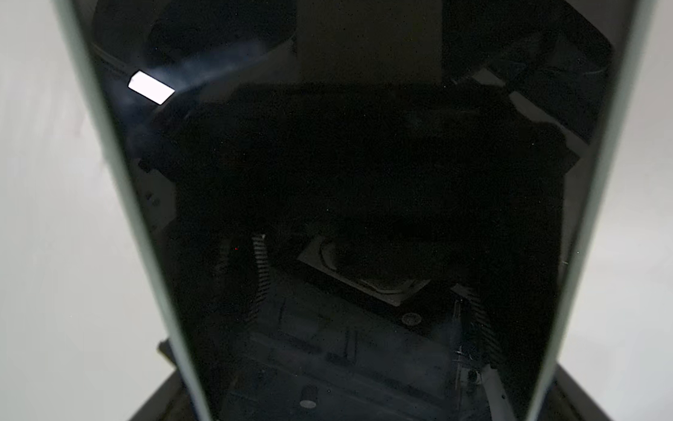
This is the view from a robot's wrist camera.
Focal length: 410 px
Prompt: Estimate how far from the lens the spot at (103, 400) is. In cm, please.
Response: 15.6 centimetres or so.

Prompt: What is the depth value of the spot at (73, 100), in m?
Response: I'd say 0.102 metres.

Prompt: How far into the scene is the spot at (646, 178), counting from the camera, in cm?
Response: It's 9.8 centimetres away.

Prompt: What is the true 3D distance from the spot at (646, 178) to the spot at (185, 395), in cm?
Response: Just about 11.7 centimetres.

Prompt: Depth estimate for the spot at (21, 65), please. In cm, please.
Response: Estimated at 9.8 centimetres.

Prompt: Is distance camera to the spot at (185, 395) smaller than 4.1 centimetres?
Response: No.

